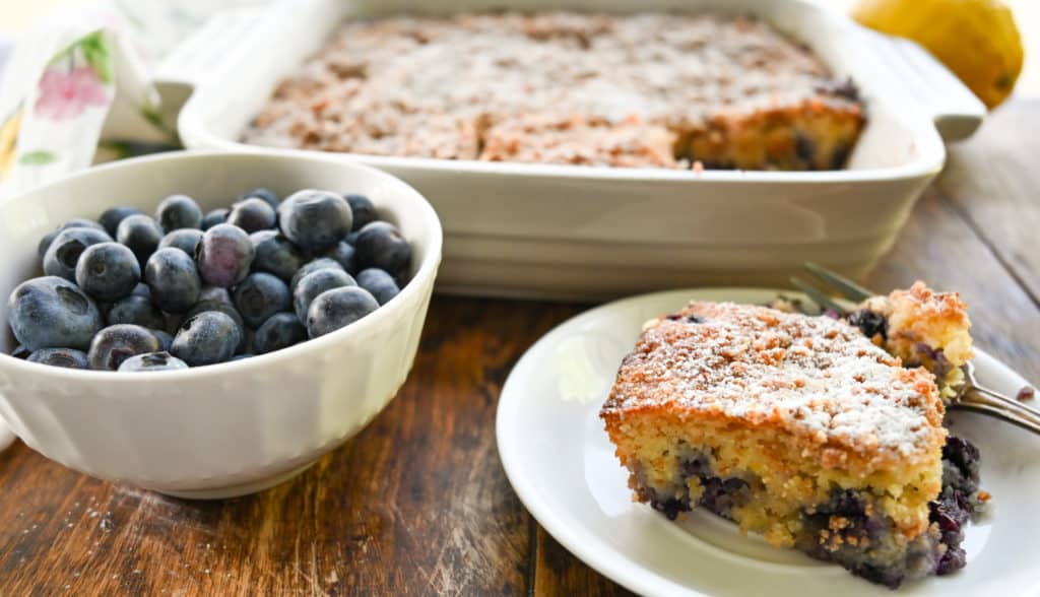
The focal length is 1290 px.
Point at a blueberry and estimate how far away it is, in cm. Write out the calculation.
Location: (52, 314)
Endpoints: (7, 305), (100, 325)
Size in pixels = √((100 − 7)² + (325 − 305)²) = 95 px
Physical size ≈ 2.1 cm
Distance from the camera = focal length × physical size ÷ size in pixels = 1290 × 2.1 ÷ 95 = 28.5 cm
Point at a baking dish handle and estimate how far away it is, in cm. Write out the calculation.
Location: (927, 85)
Endpoints: (861, 28), (976, 129)
Size in pixels = √((976 − 861)² + (129 − 28)²) = 153 px
Physical size ≈ 4.9 cm
Distance from the camera = focal length × physical size ÷ size in pixels = 1290 × 4.9 ÷ 153 = 41.3 cm
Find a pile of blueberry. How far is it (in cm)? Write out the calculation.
Location: (204, 282)
Endpoints: (10, 313), (406, 248)
Size in pixels = √((406 − 10)² + (313 − 248)²) = 401 px
Physical size ≈ 9.4 cm
Distance from the camera = focal length × physical size ÷ size in pixels = 1290 × 9.4 ÷ 401 = 30.2 cm
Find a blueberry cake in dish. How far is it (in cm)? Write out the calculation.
Location: (568, 94)
Endpoints: (276, 90), (859, 103)
Size in pixels = √((859 − 276)² + (103 − 90)²) = 583 px
Physical size ≈ 19.9 cm
Distance from the camera = focal length × physical size ÷ size in pixels = 1290 × 19.9 ÷ 583 = 44.0 cm
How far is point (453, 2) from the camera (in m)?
0.51
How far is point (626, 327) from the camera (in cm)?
35.2
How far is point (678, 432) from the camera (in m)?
0.28
